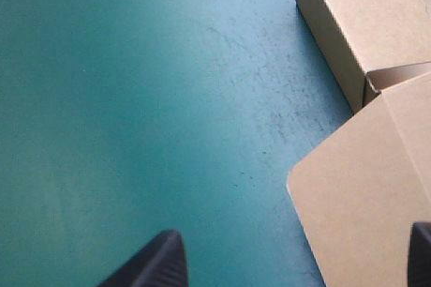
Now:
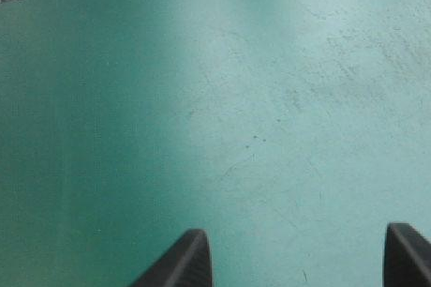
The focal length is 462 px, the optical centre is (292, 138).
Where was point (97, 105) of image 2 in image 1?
[83, 127]
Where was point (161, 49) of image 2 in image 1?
[139, 51]
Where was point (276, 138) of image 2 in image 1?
[262, 176]
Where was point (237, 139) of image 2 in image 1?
[224, 175]
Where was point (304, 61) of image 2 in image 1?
[287, 74]
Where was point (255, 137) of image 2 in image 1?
[241, 174]
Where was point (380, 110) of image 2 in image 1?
hidden
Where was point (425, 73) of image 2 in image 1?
hidden
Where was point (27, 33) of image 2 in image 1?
out of view
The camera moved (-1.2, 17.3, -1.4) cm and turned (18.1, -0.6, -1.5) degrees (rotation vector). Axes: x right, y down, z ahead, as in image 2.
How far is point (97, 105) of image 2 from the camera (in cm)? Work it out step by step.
In image 1: (83, 127)
Lens distortion: small
With the camera's turn undone = (83, 127) rotated by (-18.1, 0.6, 1.5) degrees = (79, 271)
Parallax in y = 271 - 105 = 166 px
Pixels from centre = 271 - 138 = 133 px
Depth = (focal length × move down - pixels from centre × move ahead) / parallax = (462 × 17.3 - 133 × (-1.4)) / 166 = (7992.6 - (-186.2)) / 166 = 8178.8 / 166 = 49.3 cm
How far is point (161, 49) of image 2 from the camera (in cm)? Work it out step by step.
In image 1: (139, 51)
Lens distortion: small
With the camera's turn undone = (139, 51) rotated by (-18.1, 0.6, 1.5) degrees = (146, 194)
Parallax in y = 194 - 49 = 145 px
Pixels from centre = 194 - 138 = 56 px
Depth = (focal length × move down - pixels from centre × move ahead) / parallax = (462 × 17.3 - 56 × (-1.4)) / 145 = (7992.6 - (-78.4)) / 145 = 8071 / 145 = 55.7 cm
